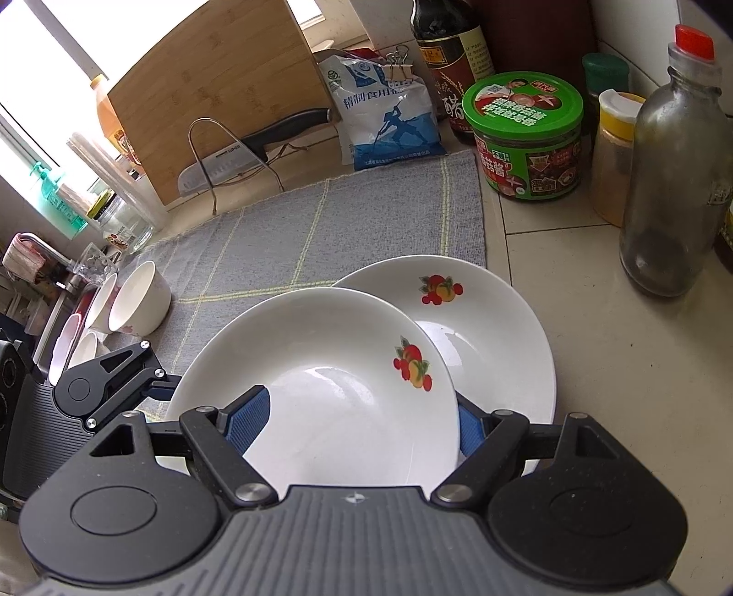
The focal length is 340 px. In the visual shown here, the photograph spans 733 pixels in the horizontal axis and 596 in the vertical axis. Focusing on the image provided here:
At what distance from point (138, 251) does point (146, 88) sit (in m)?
0.36

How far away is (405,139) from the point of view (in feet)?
1.07

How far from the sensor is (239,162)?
1.418 ft

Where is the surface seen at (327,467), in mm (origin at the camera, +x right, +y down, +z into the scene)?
(-12, 71, 147)

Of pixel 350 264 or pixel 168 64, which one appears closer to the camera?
pixel 350 264

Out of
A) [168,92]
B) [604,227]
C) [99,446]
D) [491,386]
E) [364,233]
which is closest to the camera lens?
[99,446]

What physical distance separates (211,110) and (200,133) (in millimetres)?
42

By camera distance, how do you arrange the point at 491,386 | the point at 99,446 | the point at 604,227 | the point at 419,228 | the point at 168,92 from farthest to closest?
the point at 168,92 > the point at 419,228 > the point at 604,227 > the point at 491,386 > the point at 99,446

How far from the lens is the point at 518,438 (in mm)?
76

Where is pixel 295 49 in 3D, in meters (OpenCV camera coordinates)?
(-0.072, -0.320, 0.318)

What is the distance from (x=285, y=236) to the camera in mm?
378

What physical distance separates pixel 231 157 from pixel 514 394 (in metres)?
0.45

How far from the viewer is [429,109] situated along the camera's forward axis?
31.4 centimetres

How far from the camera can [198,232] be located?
0.50 metres

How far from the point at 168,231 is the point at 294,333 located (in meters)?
0.56

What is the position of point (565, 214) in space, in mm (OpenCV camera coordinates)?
(172, -81, 232)

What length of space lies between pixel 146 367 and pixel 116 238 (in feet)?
1.85

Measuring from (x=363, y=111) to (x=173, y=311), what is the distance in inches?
13.64

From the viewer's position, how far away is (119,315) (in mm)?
414

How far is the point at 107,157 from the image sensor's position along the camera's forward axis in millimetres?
482

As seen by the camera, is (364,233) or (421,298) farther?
(364,233)

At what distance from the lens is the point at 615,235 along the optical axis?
0.20 metres
